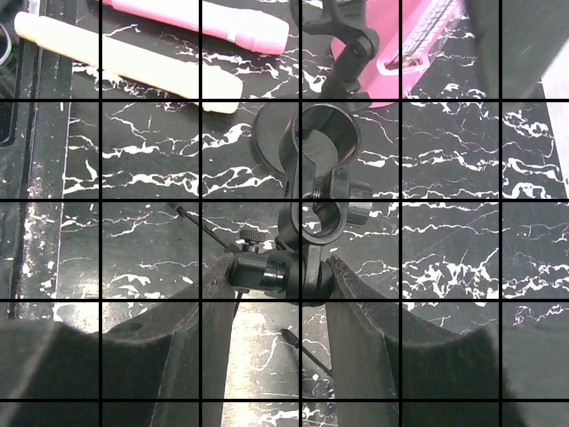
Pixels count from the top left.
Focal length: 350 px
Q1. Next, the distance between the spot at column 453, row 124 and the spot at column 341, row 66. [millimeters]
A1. 311 millimeters

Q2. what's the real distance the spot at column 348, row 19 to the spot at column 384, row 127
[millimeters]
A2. 249 millimeters

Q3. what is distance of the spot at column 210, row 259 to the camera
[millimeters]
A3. 376 millimeters

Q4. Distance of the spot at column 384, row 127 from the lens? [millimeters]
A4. 476 millimeters

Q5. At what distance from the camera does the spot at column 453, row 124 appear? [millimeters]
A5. 513 millimeters

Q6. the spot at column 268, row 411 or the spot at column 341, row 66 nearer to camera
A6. the spot at column 341, row 66

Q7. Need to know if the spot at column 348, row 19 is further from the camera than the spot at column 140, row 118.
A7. no

